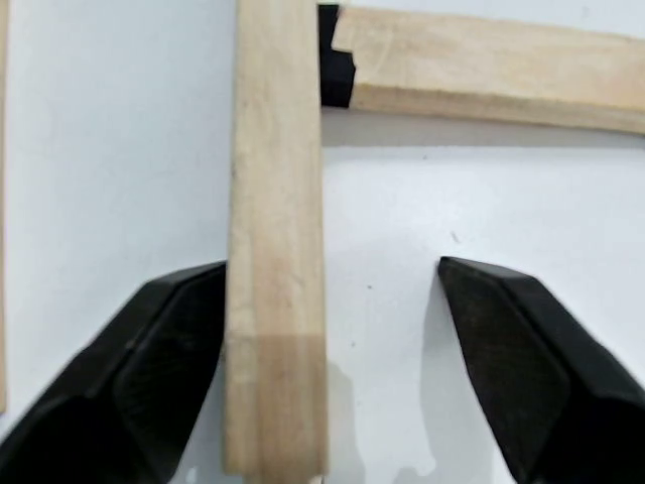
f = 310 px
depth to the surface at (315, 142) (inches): 3.0
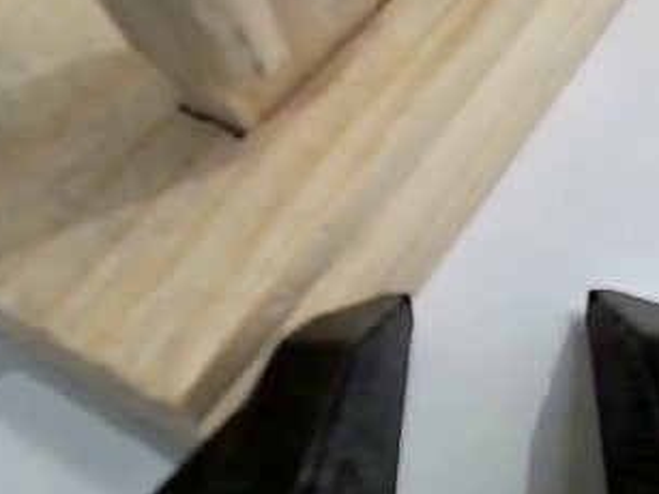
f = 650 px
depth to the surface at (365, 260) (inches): 4.0
